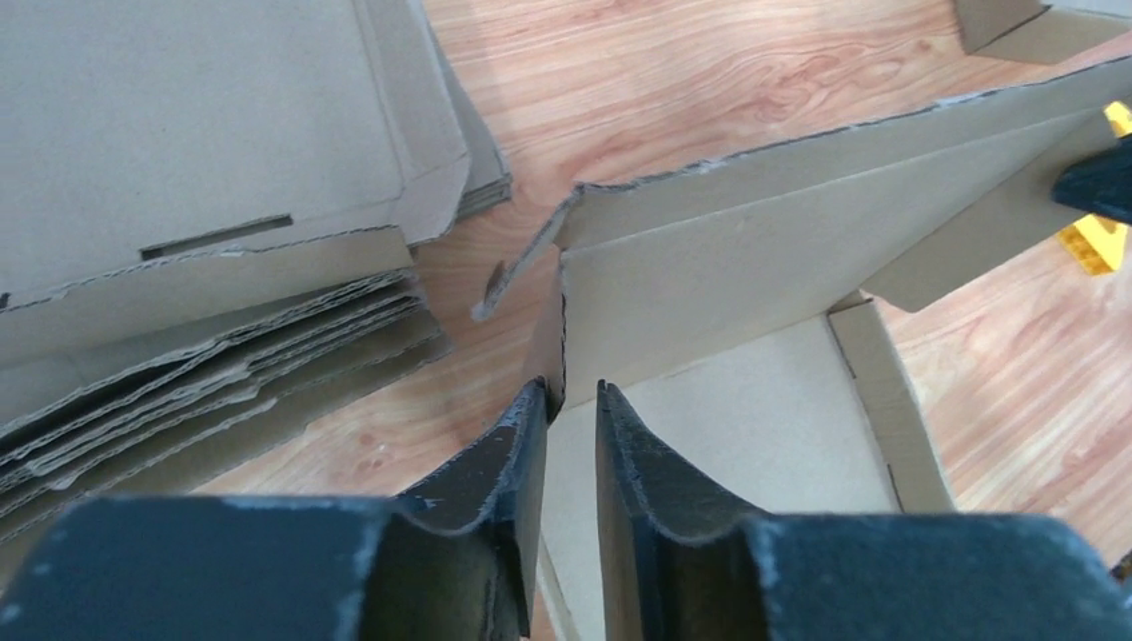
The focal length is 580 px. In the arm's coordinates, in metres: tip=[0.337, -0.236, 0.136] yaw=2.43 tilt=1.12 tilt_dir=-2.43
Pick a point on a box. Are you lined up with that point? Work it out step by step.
Box: at (883, 192)
Going straight down, the gripper lands at: (493, 415)
Gap right in the image ≈ 0.088 m
Gap up in the image ≈ 0.059 m
Image right, in the arm's axes = (cos(yaw), sin(yaw)) = (cos(2.43), sin(2.43)) = (-0.757, 0.653)
Image up, in the arm's axes = (-sin(yaw), cos(yaw)) = (-0.653, -0.757)
Move = gap right · image right + gap up · image up = 0.088 · (-0.757, 0.653) + 0.059 · (-0.653, -0.757) = (-0.105, 0.013) m
New position = tip + move = (0.337, -0.236) + (-0.105, 0.013) = (0.232, -0.223) m
Distance to move = √((-0.105)² + 0.013²) = 0.106 m
Lined up (within 0.02 m)? 0.106 ≥ 0.02, so no
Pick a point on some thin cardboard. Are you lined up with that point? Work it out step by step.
Thin cardboard: at (186, 146)
Going straight down, the gripper lands at: (493, 415)
Gap right in the image ≈ -0.119 m
Gap up in the image ≈ 0.086 m
Image right, in the arm's axes = (cos(yaw), sin(yaw)) = (cos(2.43), sin(2.43)) = (-0.757, 0.653)
Image up, in the arm's axes = (-sin(yaw), cos(yaw)) = (-0.653, -0.757)
Move = gap right · image right + gap up · image up = -0.119 · (-0.757, 0.653) + 0.086 · (-0.653, -0.757) = (0.034, -0.143) m
New position = tip + move = (0.337, -0.236) + (0.034, -0.143) = (0.371, -0.379) m
Distance to move = √(0.034² + (-0.143)²) = 0.147 m
Lined up (within 0.02 m)? 0.147 ≥ 0.02, so no
